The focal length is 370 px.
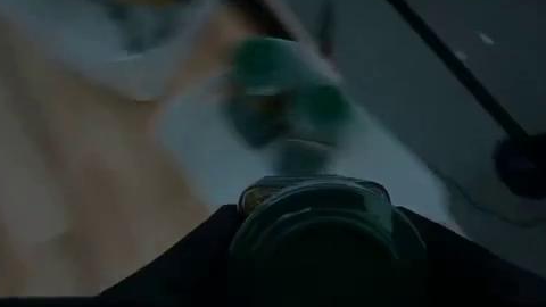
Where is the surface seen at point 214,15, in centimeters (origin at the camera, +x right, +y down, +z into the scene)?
(-6.5, -15.4, 41.4)

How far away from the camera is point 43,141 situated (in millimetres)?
343

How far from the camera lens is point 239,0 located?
1.406ft

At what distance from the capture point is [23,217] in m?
0.317

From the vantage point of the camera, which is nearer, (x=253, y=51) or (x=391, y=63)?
(x=253, y=51)

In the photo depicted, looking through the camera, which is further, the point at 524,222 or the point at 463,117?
the point at 463,117

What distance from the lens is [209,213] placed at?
336mm

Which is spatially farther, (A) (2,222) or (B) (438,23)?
(B) (438,23)

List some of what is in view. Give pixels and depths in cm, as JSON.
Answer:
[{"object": "green jar", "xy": [315, 256], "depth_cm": 7.2}]

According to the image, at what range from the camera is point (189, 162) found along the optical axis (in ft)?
1.118

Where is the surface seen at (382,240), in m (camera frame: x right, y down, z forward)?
(0.022, 0.017, 0.072)

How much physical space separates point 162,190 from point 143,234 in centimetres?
4.2

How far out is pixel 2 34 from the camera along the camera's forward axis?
379 mm

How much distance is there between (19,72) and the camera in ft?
1.200

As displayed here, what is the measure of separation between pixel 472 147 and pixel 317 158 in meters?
1.273

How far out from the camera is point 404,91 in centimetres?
141.0

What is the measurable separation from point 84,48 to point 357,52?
1238 mm

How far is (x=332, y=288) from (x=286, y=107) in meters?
0.221
